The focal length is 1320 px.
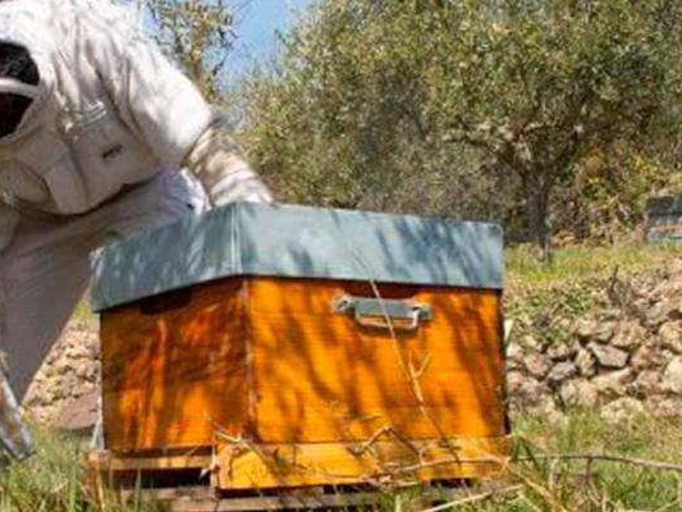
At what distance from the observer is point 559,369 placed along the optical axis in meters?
9.21

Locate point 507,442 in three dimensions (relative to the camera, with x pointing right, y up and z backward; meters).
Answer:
(0.33, -0.37, -2.69)

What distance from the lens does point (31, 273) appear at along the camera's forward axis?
402cm

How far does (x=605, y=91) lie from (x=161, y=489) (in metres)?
10.9

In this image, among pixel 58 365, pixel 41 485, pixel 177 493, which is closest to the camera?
pixel 177 493

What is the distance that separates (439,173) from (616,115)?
16.5 ft

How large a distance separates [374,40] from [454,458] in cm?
1385

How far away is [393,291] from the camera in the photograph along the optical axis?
2.60 m

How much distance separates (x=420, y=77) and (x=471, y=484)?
12604 mm

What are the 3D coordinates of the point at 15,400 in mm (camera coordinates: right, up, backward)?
(-936, -416, -3739)

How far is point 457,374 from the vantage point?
2.65 meters

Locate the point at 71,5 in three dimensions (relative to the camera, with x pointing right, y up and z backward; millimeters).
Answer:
(-713, 663, -3440)

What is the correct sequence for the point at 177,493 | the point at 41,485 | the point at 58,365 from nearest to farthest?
the point at 177,493 → the point at 41,485 → the point at 58,365

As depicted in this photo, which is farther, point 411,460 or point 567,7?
point 567,7

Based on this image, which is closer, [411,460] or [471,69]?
[411,460]

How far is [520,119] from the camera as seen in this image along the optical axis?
13.6m

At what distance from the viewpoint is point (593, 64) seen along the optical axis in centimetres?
1274

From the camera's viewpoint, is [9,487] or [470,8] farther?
[470,8]

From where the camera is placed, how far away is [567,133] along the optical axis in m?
14.0

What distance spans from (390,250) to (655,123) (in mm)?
11978

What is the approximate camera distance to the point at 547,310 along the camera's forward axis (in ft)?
31.4

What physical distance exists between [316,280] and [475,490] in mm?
487

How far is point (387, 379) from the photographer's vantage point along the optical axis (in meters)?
2.51
